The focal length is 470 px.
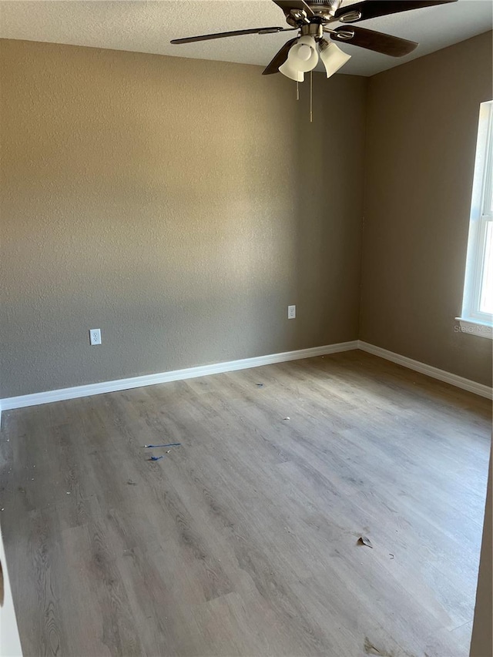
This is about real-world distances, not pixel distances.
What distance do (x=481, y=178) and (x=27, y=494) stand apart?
3.47 metres

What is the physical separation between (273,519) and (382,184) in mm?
3144

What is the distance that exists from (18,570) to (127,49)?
10.5ft

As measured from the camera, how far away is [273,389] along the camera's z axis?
366cm

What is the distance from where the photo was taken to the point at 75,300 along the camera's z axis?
344 centimetres

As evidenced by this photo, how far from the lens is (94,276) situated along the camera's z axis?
3.46 meters

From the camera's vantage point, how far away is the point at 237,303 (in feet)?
13.2

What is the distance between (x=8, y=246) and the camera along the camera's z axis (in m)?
3.18

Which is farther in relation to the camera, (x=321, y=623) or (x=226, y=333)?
(x=226, y=333)

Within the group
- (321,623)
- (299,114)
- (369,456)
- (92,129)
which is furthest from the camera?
(299,114)

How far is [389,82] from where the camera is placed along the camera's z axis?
12.9 ft

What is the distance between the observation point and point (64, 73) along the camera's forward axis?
314cm

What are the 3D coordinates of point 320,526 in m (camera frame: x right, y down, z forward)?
(0.32, 0.87, 2.05)

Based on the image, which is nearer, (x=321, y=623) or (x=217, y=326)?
(x=321, y=623)

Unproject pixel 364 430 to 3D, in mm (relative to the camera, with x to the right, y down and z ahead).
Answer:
(742, 643, 2945)

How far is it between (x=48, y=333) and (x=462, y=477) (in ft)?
9.25

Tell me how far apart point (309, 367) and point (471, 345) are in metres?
1.31

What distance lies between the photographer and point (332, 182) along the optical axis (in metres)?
4.22

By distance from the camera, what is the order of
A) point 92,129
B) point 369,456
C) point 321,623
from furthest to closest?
point 92,129 → point 369,456 → point 321,623

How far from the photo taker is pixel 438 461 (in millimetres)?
2572

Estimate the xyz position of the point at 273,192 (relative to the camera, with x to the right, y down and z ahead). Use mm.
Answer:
(225, -1156, 3980)

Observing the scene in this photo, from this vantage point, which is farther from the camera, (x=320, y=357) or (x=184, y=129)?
(x=320, y=357)

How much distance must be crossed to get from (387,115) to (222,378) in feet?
8.67
